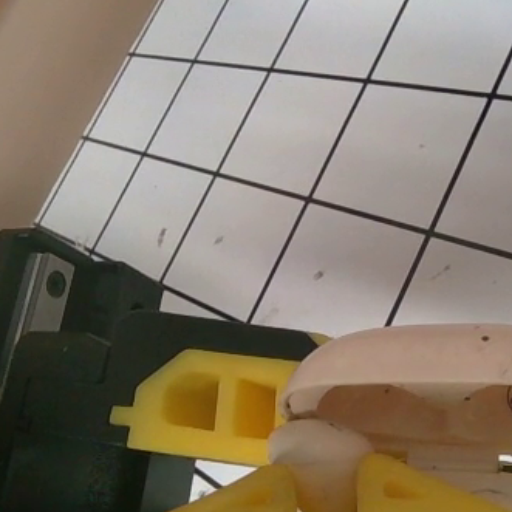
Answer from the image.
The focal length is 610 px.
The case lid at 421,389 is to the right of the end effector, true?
Yes
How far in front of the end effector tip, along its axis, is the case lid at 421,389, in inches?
Approximately 0.3 inches.
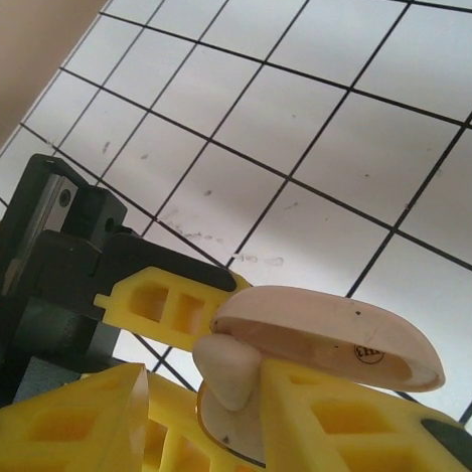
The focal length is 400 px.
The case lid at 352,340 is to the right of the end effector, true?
Yes
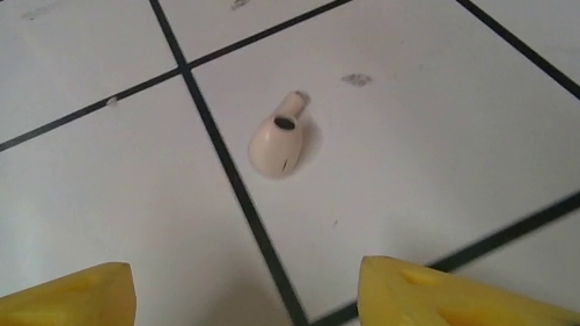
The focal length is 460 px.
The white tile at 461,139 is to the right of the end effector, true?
Yes
